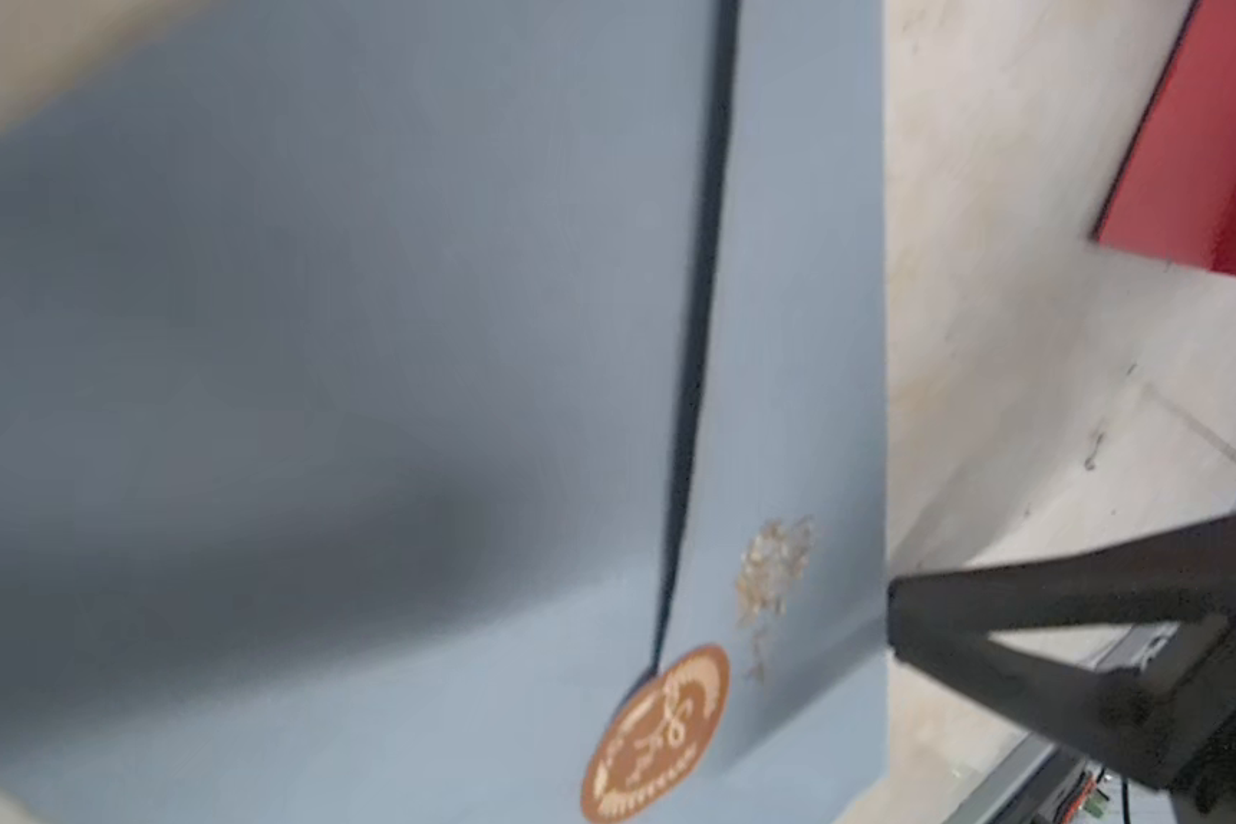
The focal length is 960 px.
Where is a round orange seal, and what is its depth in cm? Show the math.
Pixel: (655, 738)
Opposite edges: (584, 811), (728, 667)
Size in the image = sqrt((728 - 584)**2 + (811 - 667)**2) = 204 px
Physical size ~ 3.1 cm
Depth = focal length * physical size / size in the image = 960 * 3.1 / 204 = 14.6 cm
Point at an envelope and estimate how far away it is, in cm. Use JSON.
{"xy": [330, 415], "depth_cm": 7.8}
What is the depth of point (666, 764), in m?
0.152
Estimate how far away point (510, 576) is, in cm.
10.4
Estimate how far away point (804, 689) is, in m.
0.180
